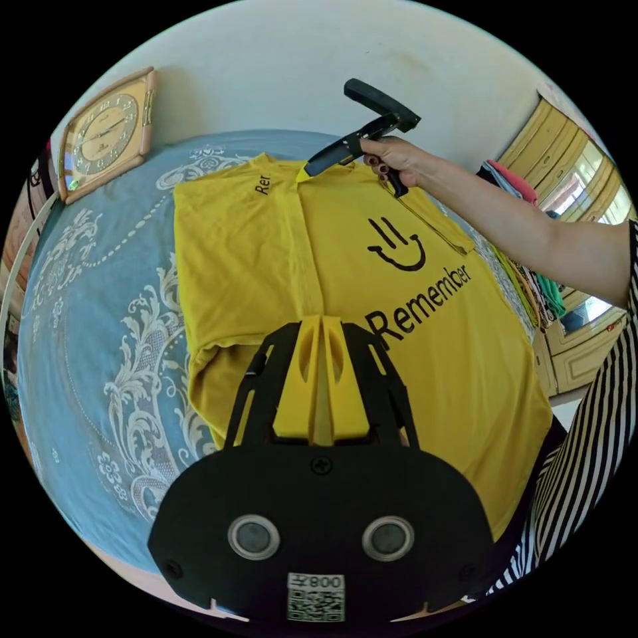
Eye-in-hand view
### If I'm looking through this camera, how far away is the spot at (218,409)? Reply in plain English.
Maybe 5.0 inches.

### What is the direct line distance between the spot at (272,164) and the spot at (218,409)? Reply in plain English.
Straight line: 16.8 inches.

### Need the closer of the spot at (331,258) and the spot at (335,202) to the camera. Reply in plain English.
The nearer one is the spot at (331,258).

